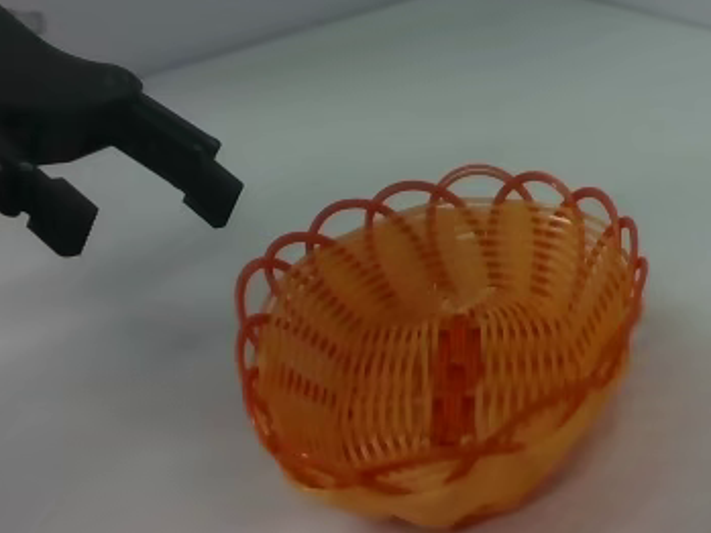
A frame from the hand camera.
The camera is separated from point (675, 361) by 0.424 meters.
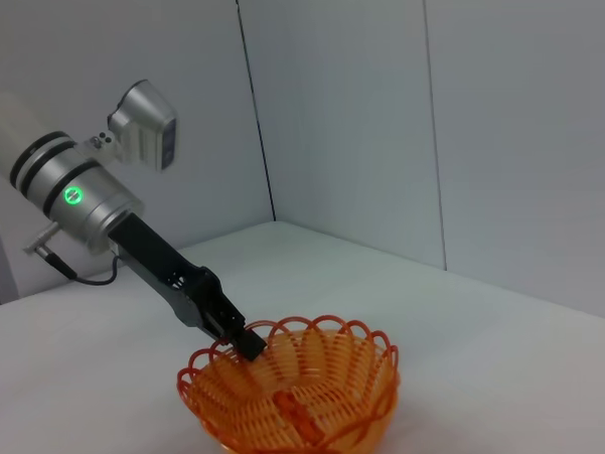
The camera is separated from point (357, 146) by 0.755 meters.
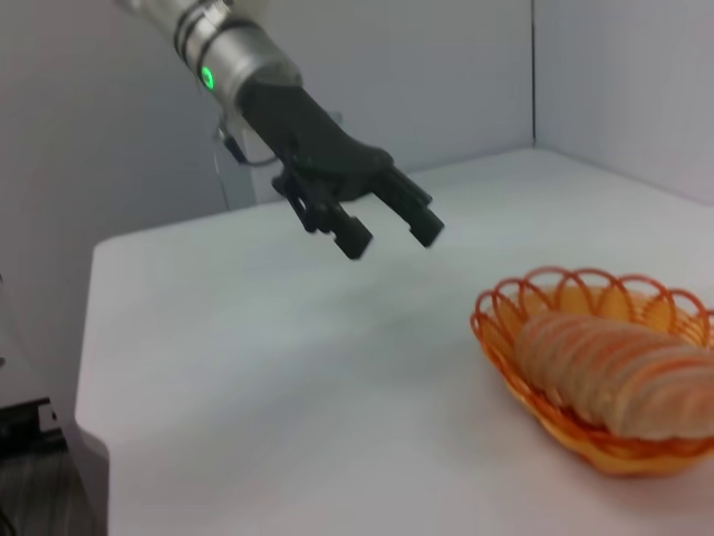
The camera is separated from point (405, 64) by 0.840 meters.
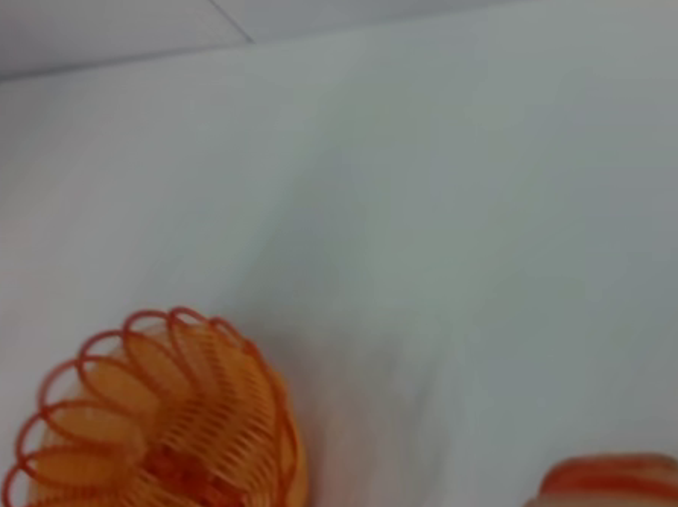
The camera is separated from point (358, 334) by 0.430 meters.
